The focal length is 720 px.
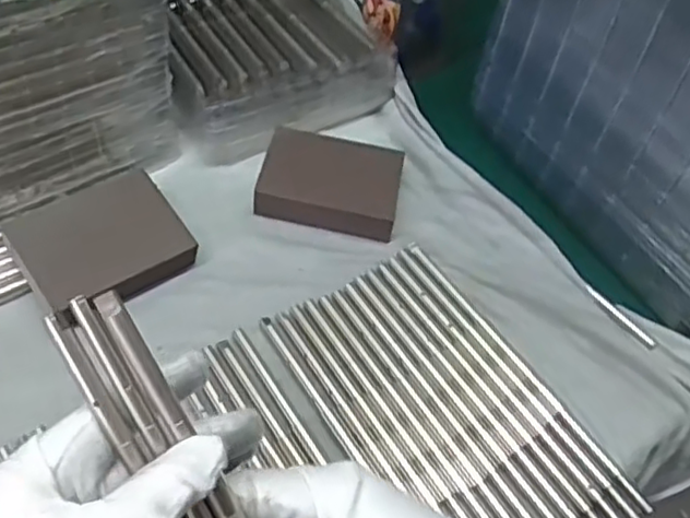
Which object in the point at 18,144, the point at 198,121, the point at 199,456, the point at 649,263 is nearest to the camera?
the point at 199,456

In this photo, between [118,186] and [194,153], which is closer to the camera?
[118,186]

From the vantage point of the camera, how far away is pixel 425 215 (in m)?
0.518

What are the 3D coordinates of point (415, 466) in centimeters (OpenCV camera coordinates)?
(3.8, 11.3, 39.7)

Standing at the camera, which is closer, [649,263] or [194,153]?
[649,263]

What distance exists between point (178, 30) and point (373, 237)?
0.229 metres

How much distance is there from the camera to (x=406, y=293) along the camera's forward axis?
1.544ft

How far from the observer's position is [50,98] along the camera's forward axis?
1.395ft

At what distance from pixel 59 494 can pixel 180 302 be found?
22.4 cm

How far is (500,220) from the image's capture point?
0.508m

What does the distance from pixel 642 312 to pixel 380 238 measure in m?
0.183

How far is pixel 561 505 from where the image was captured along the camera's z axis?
0.394 m

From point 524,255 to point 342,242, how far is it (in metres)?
0.123

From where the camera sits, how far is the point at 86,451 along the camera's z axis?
24.0 cm

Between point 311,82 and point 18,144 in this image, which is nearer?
point 18,144

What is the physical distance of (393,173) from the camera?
0.512 m

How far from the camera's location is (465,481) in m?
0.394

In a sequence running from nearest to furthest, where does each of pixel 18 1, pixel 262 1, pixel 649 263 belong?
pixel 18 1
pixel 649 263
pixel 262 1

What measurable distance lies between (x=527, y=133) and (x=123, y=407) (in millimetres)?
380

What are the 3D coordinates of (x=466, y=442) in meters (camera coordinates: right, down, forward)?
(0.068, 0.102, 0.407)

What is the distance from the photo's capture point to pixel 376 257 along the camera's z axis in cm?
48.9

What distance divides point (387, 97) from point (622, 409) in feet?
0.941

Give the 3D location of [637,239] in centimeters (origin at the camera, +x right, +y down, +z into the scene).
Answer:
(18.7, -1.2, 47.3)
